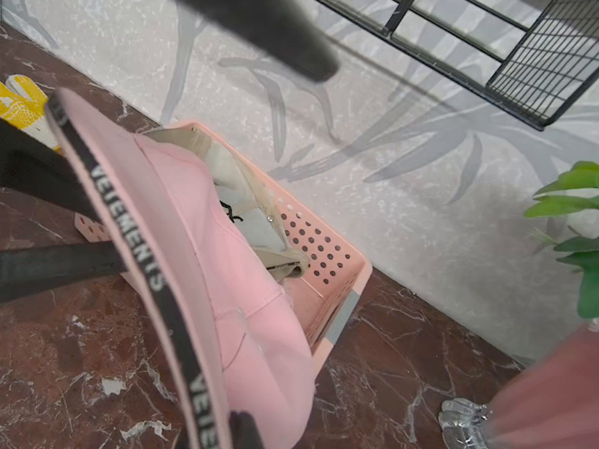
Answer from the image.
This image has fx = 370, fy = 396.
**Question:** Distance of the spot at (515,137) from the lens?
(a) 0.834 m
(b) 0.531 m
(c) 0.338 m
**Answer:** b

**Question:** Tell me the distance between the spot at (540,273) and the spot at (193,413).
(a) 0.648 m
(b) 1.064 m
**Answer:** a

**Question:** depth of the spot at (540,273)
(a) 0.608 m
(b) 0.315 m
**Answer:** a

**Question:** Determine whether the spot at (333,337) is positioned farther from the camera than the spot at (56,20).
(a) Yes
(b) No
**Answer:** b

